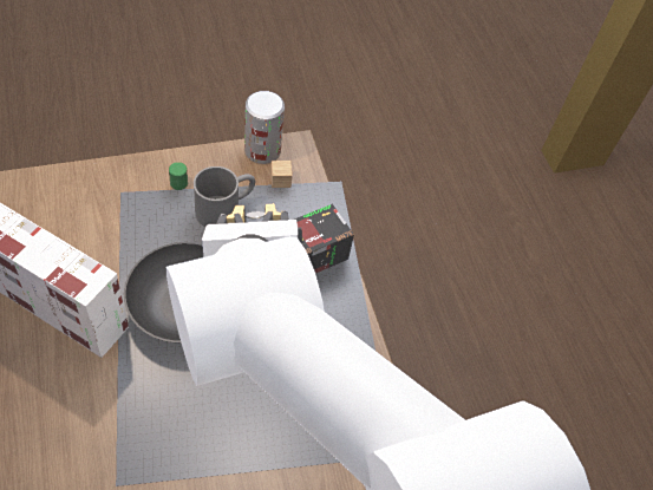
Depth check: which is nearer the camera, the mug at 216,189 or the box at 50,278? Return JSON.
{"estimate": "box"}

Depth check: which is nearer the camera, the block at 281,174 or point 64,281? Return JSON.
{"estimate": "point 64,281"}

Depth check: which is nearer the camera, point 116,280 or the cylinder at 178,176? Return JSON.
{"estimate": "point 116,280"}

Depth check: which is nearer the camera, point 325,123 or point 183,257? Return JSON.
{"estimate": "point 183,257"}

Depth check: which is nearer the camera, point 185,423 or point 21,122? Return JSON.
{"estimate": "point 185,423"}

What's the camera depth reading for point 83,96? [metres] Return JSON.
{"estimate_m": 2.44}

